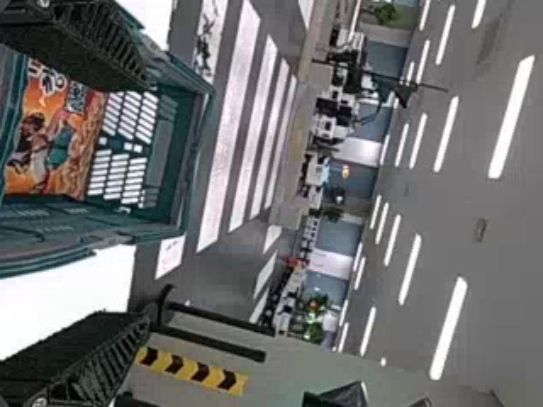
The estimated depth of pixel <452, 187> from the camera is 5.23 meters.
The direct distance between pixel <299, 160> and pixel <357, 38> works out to 3.48 meters.
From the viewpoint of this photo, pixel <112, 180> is 0.50 meters away.
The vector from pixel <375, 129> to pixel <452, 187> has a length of 9.77 meters.
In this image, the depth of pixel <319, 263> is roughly 15.50 meters.
